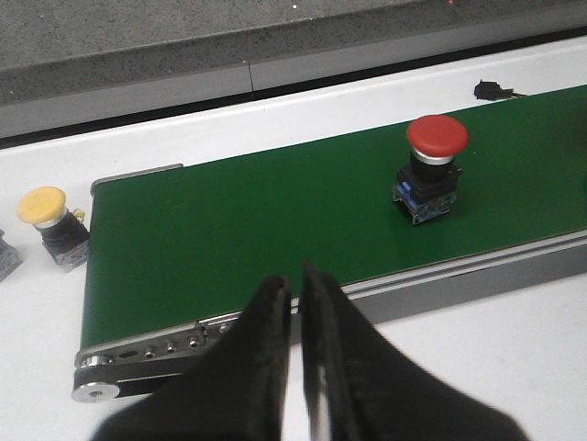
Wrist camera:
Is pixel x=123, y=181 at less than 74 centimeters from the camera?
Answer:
yes
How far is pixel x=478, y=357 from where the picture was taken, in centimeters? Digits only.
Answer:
33.7
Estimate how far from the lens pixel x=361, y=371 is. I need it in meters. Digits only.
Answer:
0.071
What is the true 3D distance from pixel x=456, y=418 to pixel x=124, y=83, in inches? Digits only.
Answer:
20.6
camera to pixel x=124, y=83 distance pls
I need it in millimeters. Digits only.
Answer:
511
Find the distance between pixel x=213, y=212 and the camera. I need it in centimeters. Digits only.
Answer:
35.9
